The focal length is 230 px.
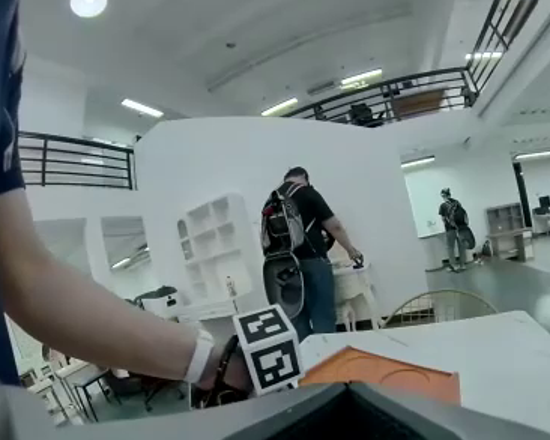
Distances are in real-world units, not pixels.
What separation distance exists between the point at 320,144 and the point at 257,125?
0.865 meters

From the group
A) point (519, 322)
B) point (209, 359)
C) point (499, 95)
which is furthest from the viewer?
point (499, 95)

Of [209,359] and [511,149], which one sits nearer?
[209,359]

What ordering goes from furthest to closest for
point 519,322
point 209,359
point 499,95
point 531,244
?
point 531,244 > point 499,95 > point 519,322 > point 209,359

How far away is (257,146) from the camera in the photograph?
2.846 meters

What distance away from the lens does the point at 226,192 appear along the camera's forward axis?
305.1 cm

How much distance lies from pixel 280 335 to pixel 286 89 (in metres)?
8.007

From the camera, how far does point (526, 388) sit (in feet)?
0.457

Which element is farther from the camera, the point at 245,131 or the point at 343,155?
the point at 245,131

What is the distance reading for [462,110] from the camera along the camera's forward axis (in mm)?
2864

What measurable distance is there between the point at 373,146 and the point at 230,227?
1852 millimetres

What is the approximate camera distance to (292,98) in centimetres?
723.1

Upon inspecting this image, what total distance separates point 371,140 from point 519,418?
249.7cm

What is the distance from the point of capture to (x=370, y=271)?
2.130 metres

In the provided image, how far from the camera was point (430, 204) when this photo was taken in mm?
4019

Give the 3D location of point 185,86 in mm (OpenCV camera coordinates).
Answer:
(-2595, -3698, 6266)

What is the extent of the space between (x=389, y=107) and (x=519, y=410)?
4904 millimetres

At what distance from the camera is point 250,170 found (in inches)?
113.54

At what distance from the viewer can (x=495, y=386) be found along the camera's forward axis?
0.182m

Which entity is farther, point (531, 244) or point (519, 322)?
point (531, 244)

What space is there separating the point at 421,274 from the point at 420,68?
6.239 m

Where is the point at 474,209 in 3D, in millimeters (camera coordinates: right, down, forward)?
(3986, -431, 3546)

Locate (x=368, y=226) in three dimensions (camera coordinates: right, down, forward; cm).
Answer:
(94.8, 3.8, 220.2)
